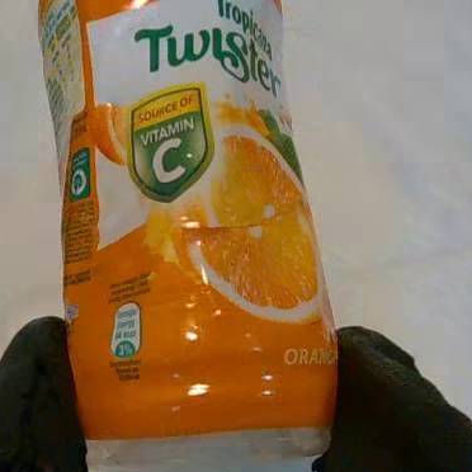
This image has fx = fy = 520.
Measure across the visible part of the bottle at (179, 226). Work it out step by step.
Real size ≈ 4.4 cm
Edges: (62, 238), (311, 214)
Size in the image = √((311 - 62)² + (238 - 214)²) = 250 px
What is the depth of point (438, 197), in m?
0.207
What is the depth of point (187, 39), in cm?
9.2
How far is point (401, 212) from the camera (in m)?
0.203
